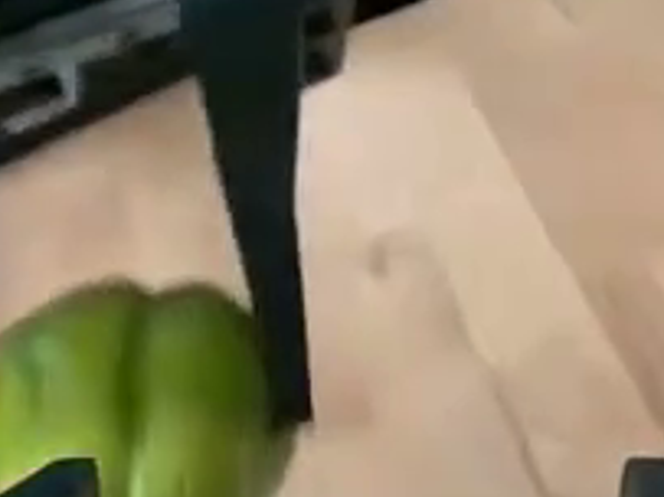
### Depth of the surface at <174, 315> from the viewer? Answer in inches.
7.2

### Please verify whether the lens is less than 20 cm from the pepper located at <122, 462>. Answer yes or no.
yes

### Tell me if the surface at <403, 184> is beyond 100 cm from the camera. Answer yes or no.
no

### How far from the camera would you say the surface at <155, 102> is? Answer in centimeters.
65.8

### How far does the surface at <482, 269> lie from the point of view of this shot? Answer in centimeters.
46.1

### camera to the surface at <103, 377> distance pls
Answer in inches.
6.6

